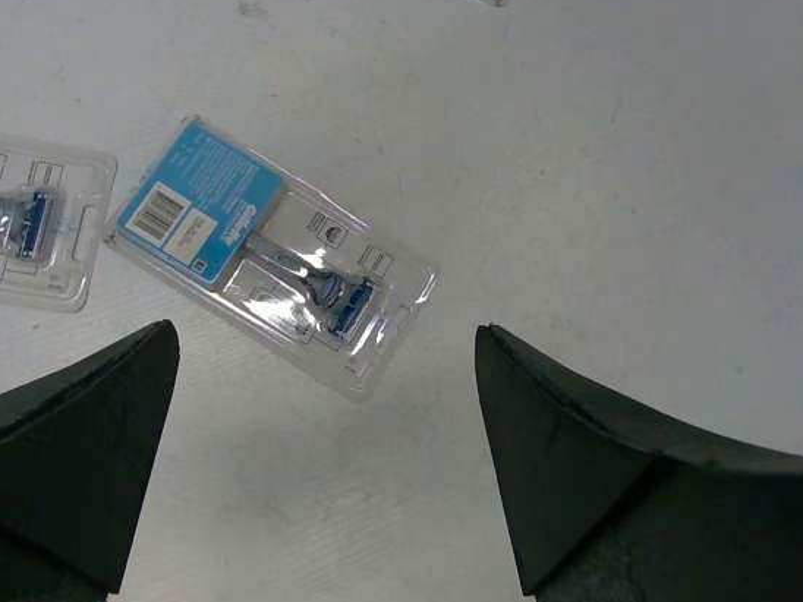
Would the horizontal pixel coordinate of the centre be larger than that of the barcode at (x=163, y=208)?
Yes.

Is nudging the barcode to the right in the camera frame the way to close the gap between it and the gripper?
Yes.

